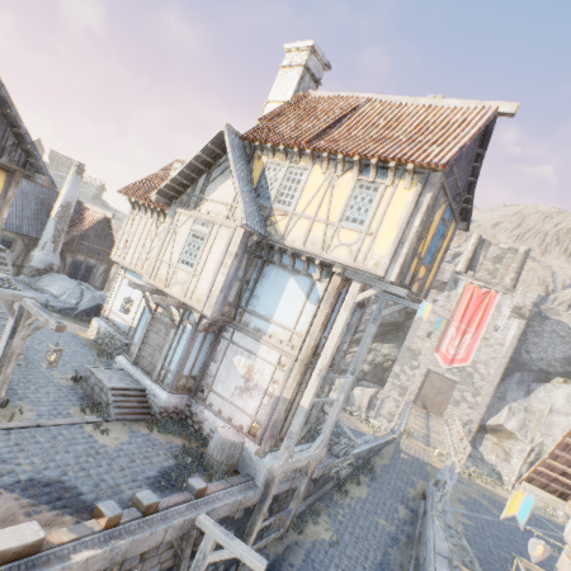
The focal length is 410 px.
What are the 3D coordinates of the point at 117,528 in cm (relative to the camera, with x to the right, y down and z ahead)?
(-331, 477, 744)

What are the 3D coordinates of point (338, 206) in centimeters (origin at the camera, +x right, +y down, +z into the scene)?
(145, -228, 1214)

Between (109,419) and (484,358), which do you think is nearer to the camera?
(109,419)

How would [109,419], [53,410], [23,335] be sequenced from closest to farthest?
[23,335] → [53,410] → [109,419]

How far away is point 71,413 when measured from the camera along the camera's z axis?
1106 cm

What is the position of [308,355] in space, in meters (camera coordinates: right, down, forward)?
(0.63, 2.08, 12.03)

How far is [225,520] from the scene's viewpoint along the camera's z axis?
10646 millimetres

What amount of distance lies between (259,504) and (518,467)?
114ft

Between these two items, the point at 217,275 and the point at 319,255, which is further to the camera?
the point at 217,275

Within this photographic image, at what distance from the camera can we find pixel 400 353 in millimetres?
44412

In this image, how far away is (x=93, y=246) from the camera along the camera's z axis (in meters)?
25.3

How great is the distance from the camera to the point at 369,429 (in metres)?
24.8

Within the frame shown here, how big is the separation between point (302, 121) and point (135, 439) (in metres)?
11.7

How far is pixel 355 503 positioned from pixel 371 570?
11.6 ft

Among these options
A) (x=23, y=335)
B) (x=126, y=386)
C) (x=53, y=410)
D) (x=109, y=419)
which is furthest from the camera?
(x=126, y=386)

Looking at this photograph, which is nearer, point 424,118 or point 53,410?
point 53,410

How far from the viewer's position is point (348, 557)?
47.3 feet

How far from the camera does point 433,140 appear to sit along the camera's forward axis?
1177 cm

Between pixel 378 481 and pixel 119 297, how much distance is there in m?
15.4

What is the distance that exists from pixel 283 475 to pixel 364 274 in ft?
21.1

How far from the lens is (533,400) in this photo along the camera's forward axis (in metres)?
41.3

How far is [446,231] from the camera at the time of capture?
13.3 metres

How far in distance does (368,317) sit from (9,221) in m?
35.6
